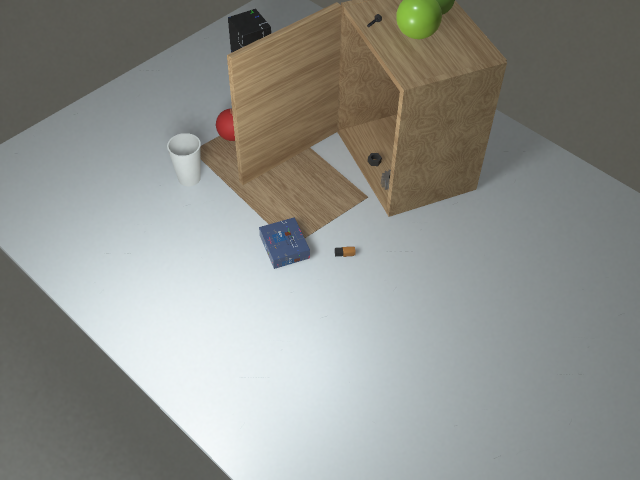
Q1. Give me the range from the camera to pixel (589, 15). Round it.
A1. Approximately 3.4 meters.

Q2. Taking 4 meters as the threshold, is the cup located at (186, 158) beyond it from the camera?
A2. No.

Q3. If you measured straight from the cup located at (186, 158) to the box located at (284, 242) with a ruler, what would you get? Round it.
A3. Approximately 0.3 meters.

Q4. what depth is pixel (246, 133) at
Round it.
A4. Approximately 1.6 meters.

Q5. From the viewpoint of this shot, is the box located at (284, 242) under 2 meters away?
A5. Yes.

